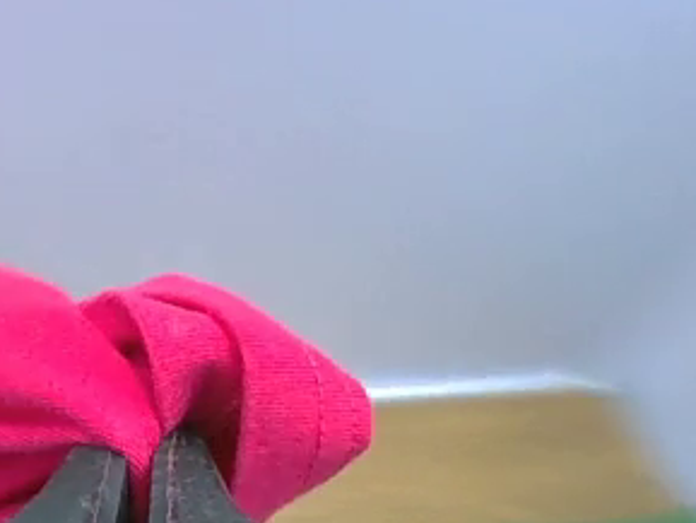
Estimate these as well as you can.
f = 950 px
<question>closer to camera: the spot at (502,324) or the spot at (20,20)?</question>
<answer>the spot at (20,20)</answer>
<question>closer to camera: the spot at (461,377) or the spot at (326,71)?</question>
<answer>the spot at (326,71)</answer>
<question>closer to camera: the spot at (316,230) or the spot at (169,194)?</question>
<answer>the spot at (169,194)</answer>
<question>Where along the depth axis is the spot at (528,3), counting from the camera, in centimetres?</question>
<answer>72.0 centimetres</answer>
<question>What is the distance between the spot at (20,20) and the spot at (326,71), measured point to point, in centimetres?</question>
<answer>22.4 centimetres</answer>
<question>If I drew a straight line from the spot at (169,194) to the spot at (502,324), how long would it be, in centimetres?</question>
<answer>48.5 centimetres</answer>
